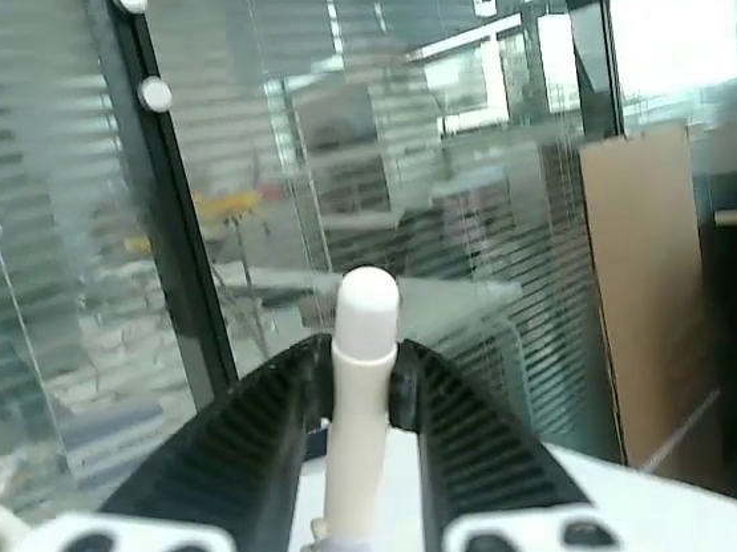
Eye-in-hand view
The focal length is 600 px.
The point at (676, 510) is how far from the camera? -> That's 47.8 centimeters.
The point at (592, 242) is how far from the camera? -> That's 112.7 centimeters.
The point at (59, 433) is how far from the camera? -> That's 66.3 centimeters.
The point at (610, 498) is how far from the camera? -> That's 51.1 centimeters.
